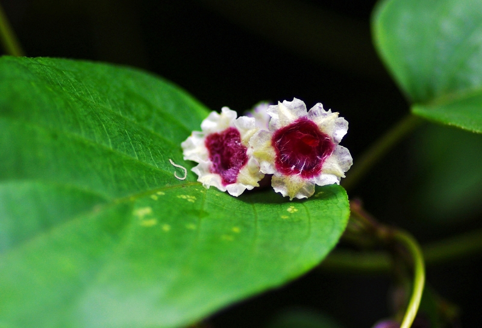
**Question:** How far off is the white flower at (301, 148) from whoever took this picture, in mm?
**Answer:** 82 millimeters

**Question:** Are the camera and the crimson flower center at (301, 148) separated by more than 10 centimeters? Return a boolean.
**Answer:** False

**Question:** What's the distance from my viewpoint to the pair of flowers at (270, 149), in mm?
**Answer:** 80 millimeters

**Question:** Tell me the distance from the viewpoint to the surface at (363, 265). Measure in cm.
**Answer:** 11.7 centimeters

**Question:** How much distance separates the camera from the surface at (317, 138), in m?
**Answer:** 0.081 meters

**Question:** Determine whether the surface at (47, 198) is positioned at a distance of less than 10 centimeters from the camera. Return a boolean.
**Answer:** True

